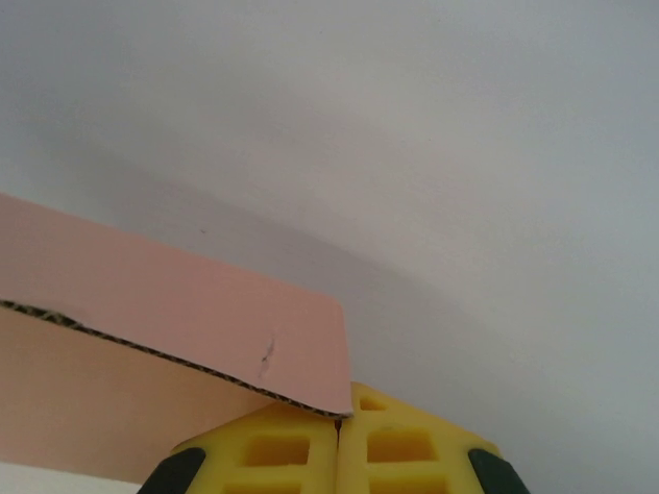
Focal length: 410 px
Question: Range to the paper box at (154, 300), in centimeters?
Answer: Approximately 8.2 centimeters.

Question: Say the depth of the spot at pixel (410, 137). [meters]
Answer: Somewhere near 0.256 meters.

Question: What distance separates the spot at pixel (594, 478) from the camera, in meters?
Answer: About 0.186 meters.

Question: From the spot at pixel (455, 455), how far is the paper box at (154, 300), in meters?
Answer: That's roughly 0.062 meters.

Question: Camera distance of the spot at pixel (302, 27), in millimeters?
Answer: I'd estimate 284 millimeters.

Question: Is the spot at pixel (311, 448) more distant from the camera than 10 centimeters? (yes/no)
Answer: no

